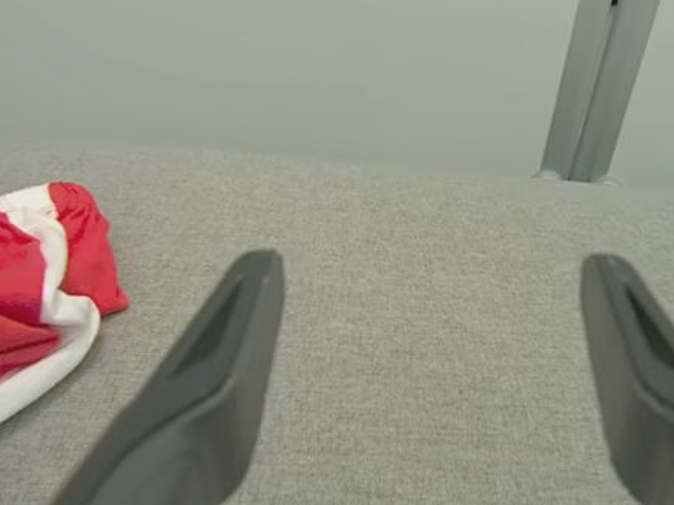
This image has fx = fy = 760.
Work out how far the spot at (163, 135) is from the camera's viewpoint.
approx. 778mm
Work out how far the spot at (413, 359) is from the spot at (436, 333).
approx. 20mm
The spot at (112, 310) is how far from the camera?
approx. 313mm
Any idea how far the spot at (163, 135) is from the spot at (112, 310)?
approx. 494mm
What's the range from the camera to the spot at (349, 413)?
approx. 271mm
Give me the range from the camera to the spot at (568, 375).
approx. 293mm
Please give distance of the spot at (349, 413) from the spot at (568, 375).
approx. 91mm
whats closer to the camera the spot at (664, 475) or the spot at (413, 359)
the spot at (664, 475)
